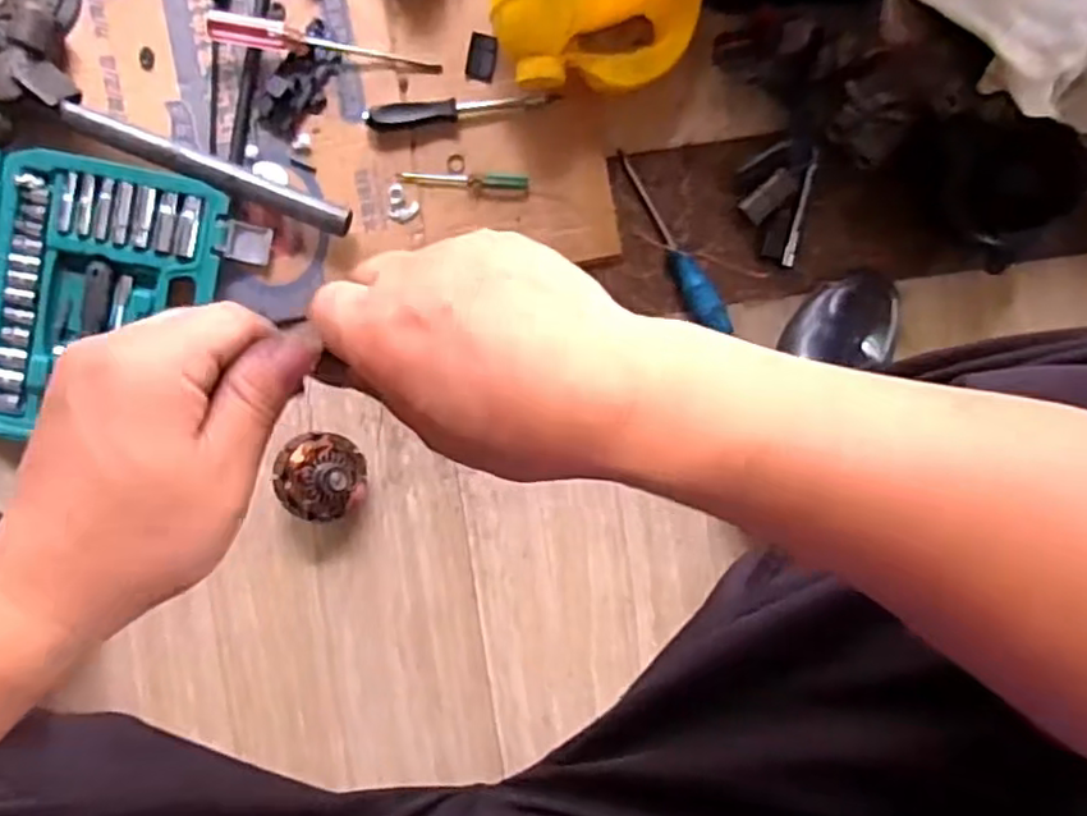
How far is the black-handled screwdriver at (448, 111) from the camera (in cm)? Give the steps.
Edge pixels: (363, 118), (548, 103)
Real size across the line of sight: about 16.5 cm
Apparent size = sqrt((548 - 363)^2 + (118 - 103)^2) = 186 px
Focal length: about 810 px
Distance from the camera = focal length * real size / apparent size = 810 * 16.5 / 186 = 71.9 cm
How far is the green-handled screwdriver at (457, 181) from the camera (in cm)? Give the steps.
Edge pixels: (399, 175), (529, 184)
Real size across the line of sight: about 11.8 cm
Apparent size = sqrt((529 - 399)^2 + (184 - 175)^2) = 130 px
Distance from the camera = focal length * real size / apparent size = 810 * 11.8 / 130 = 73.5 cm
